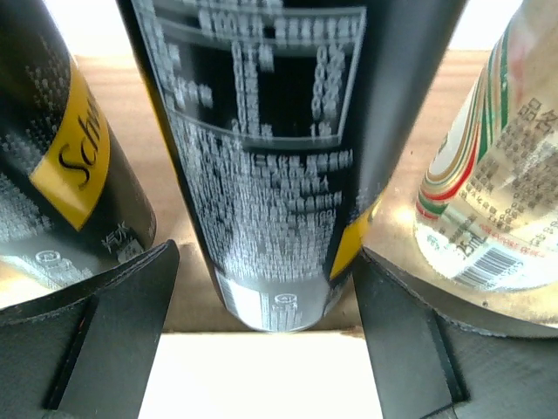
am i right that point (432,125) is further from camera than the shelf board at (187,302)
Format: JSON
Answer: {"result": true}
